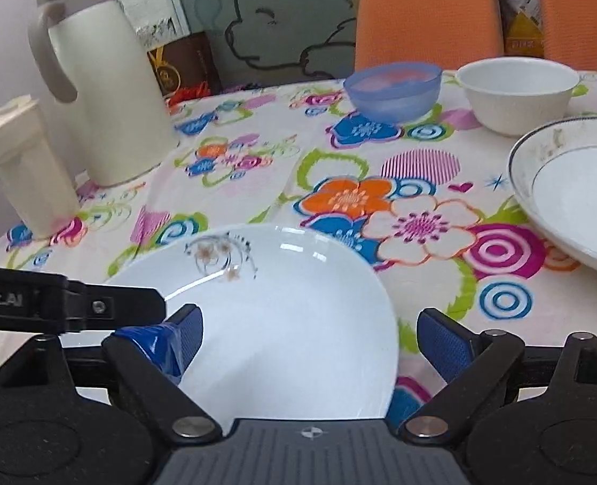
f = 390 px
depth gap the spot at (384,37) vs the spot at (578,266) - 26 inches
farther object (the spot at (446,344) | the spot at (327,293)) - the spot at (327,293)
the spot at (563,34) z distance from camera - 26 inches
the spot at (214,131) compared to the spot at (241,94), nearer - the spot at (214,131)
